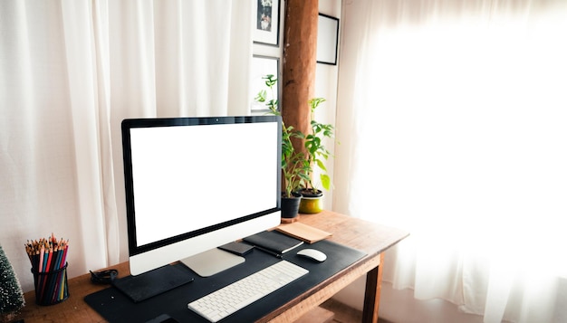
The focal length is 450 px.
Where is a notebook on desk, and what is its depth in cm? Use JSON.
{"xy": [273, 242], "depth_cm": 172.1}
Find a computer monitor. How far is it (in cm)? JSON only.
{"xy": [198, 185], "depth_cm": 144.1}
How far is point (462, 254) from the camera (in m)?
2.230
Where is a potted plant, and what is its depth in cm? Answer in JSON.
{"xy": [288, 156], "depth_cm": 203.5}
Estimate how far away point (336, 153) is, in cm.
272.1
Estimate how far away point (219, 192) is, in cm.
150.8
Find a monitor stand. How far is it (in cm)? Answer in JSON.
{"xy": [212, 261], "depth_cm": 154.7}
